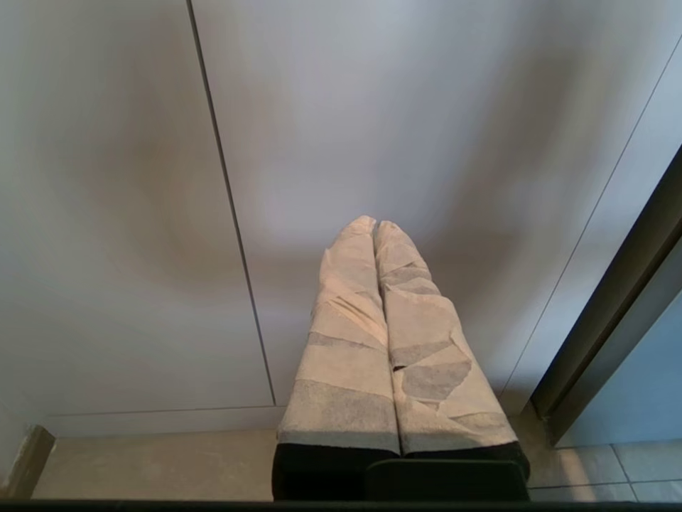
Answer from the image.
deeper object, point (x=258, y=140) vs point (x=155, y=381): point (x=155, y=381)
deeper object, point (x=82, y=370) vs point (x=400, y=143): point (x=82, y=370)
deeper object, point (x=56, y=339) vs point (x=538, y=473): point (x=538, y=473)
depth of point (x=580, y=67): 474mm
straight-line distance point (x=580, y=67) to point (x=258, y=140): 335mm
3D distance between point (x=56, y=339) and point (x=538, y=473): 928mm
